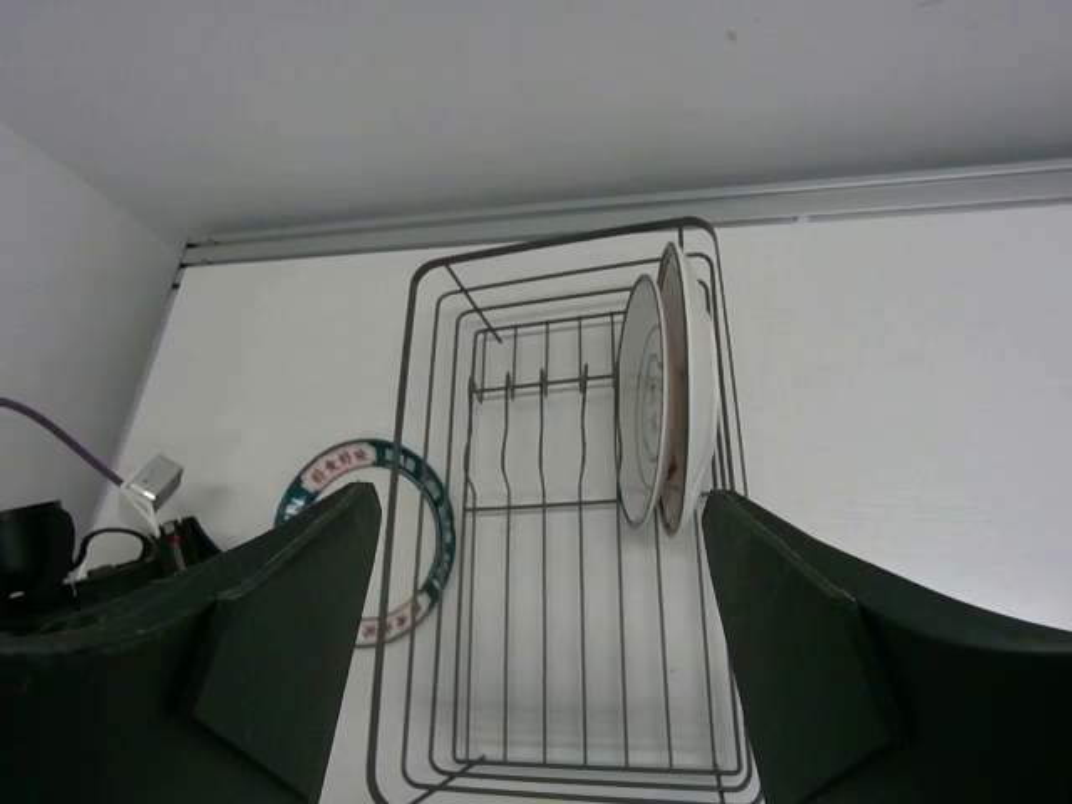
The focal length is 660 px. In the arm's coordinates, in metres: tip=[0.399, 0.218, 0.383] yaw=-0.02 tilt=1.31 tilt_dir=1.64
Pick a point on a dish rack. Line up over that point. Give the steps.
Dish rack: at (566, 677)
Spot straight below the gripper: (703, 651)
Gap right in the picture ≈ -0.105 m
Gap up in the picture ≈ -0.016 m
Picture right, in the arm's axes = (cos(yaw), sin(yaw)) = (cos(-0.02), sin(-0.02)) = (1.000, -0.020)
Picture up, in the arm's axes = (-sin(yaw), cos(yaw)) = (0.020, 1.000)
Move = gap right × picture right + gap up × picture up = -0.105 × (1.000, -0.020) + (-0.016) × (0.020, 1.000) = (-0.105, -0.014) m
Goal = tip + move = (0.399, 0.218) + (-0.105, -0.014) = (0.294, 0.204) m
Length of the move = √((-0.105)² + (-0.014)²) = 0.106 m
Already lined up (within 0.02 m)? 0.106 ≥ 0.02, so no
